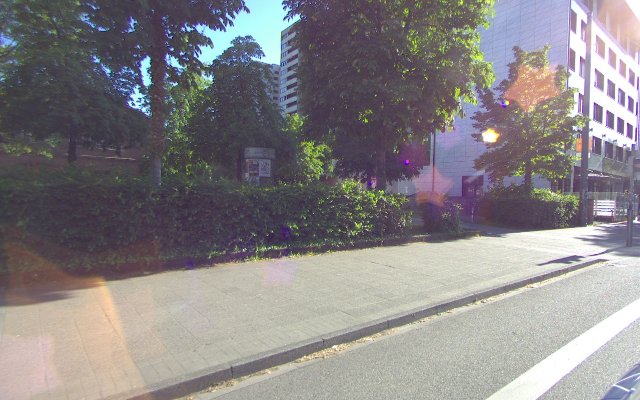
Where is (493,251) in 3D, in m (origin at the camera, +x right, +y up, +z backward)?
(4.54, -1.28, -9.53)

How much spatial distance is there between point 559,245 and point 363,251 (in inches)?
276

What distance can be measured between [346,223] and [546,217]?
14.2 metres

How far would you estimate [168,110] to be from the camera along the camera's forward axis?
8.11m

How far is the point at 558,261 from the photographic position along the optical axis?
325 inches

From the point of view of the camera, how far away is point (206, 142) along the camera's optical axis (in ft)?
63.1

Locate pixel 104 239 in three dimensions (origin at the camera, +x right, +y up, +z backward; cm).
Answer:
(-357, -62, -620)

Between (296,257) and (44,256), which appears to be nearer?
(44,256)

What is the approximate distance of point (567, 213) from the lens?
2032 cm

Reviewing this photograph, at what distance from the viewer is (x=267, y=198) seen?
315 inches

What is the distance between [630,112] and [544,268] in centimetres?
4576

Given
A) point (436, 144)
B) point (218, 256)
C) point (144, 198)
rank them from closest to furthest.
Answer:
point (144, 198), point (218, 256), point (436, 144)

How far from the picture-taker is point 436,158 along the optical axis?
124 ft

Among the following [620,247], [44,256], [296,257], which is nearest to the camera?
[44,256]

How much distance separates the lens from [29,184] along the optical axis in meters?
5.70

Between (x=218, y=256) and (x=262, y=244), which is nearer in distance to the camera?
(x=218, y=256)

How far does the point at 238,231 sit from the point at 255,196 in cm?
86

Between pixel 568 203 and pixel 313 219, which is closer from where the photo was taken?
pixel 313 219

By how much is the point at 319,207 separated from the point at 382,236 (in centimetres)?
233

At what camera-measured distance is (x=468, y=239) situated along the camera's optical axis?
1186 cm

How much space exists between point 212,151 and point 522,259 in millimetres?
15144

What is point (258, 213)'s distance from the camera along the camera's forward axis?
7961 mm

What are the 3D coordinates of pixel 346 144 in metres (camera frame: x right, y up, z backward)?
(1.94, 3.94, -27.31)
